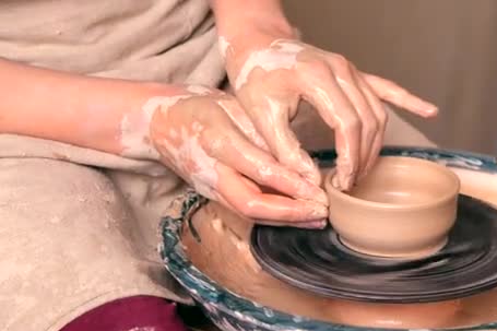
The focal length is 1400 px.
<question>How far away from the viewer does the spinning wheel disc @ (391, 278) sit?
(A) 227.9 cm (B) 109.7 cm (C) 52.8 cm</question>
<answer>(B)</answer>
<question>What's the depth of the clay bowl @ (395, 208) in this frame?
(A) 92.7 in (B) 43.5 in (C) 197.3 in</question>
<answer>(B)</answer>
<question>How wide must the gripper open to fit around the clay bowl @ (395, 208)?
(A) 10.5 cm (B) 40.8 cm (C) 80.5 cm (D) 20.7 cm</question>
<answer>(A)</answer>
